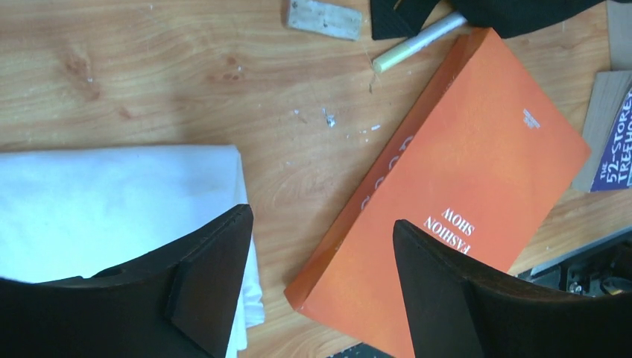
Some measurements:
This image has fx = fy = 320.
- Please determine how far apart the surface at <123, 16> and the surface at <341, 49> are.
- Straight line: 14.7 centimeters.
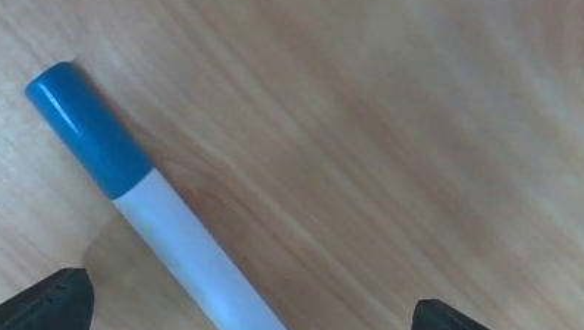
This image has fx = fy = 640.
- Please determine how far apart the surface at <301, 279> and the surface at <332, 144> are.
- Straight line: 3.4 centimeters.
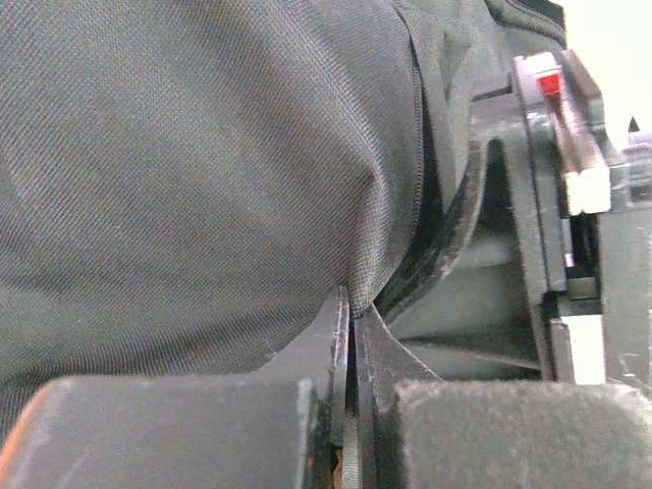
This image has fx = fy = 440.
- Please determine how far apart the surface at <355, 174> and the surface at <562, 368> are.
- Straight line: 8.3 centimeters.
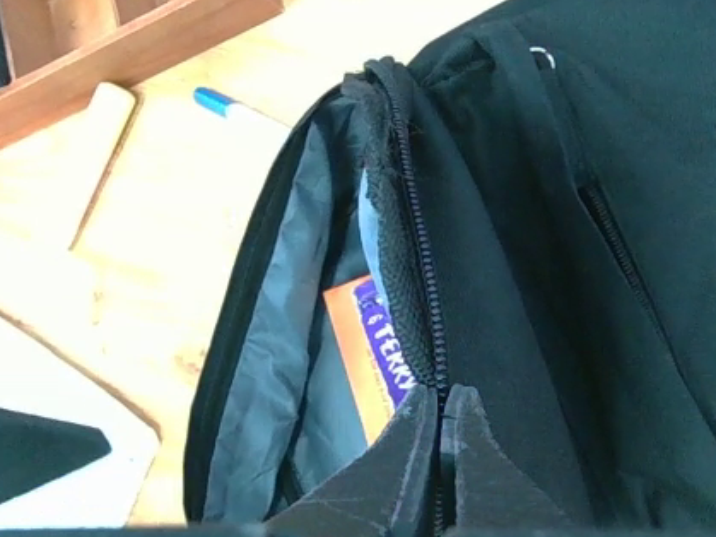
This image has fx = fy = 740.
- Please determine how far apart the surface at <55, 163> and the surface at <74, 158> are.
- Straight line: 2.1 centimeters.
